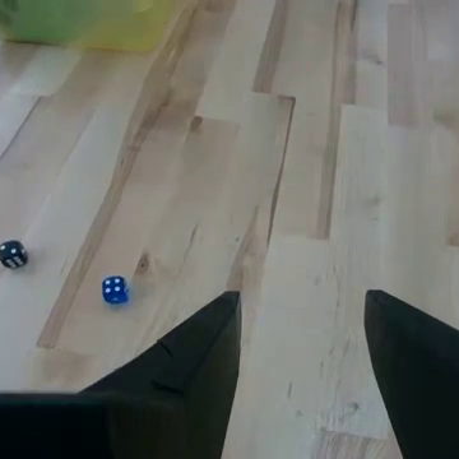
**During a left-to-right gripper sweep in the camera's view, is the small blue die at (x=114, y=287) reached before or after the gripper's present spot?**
before

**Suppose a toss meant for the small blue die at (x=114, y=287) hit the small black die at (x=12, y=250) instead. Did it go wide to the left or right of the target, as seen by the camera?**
left

